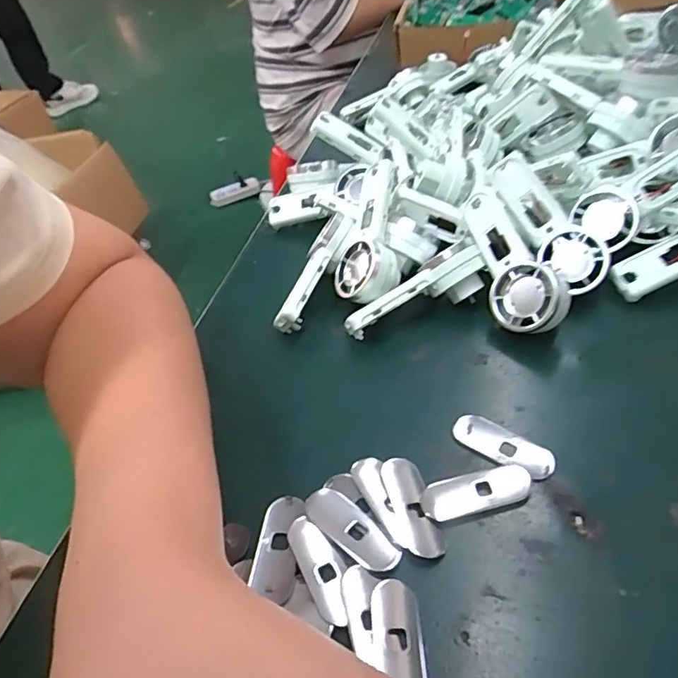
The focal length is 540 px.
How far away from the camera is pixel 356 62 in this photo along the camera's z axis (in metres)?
0.910

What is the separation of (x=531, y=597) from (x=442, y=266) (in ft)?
0.591

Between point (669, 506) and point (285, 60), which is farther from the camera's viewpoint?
point (285, 60)

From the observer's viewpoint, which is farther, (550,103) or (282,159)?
(282,159)

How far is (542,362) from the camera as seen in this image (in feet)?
1.004

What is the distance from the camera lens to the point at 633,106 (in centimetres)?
33.2

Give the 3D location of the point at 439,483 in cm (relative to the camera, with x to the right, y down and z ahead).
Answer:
(4.7, 6.8, 25.5)

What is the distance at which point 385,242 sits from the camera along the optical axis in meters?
0.347

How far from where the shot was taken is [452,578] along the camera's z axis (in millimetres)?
228

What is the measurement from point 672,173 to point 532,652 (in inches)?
10.72

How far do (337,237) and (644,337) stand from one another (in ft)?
0.642

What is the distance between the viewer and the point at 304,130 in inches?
38.46

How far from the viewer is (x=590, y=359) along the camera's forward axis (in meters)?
0.298

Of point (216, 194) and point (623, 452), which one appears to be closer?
point (623, 452)

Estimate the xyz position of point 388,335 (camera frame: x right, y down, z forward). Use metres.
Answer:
(0.031, -0.002, 0.337)

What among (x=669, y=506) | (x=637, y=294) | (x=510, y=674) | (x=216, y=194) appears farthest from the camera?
(x=216, y=194)

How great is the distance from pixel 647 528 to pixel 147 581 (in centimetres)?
20.1

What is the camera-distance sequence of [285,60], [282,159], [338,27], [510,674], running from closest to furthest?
[510,674] < [338,27] < [285,60] < [282,159]

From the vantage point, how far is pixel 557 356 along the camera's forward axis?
1.008ft

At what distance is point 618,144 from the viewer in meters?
0.341

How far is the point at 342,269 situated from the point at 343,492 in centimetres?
14.6

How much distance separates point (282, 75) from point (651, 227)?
2.519ft

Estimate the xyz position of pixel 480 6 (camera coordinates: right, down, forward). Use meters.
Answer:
(0.150, -0.353, 0.565)
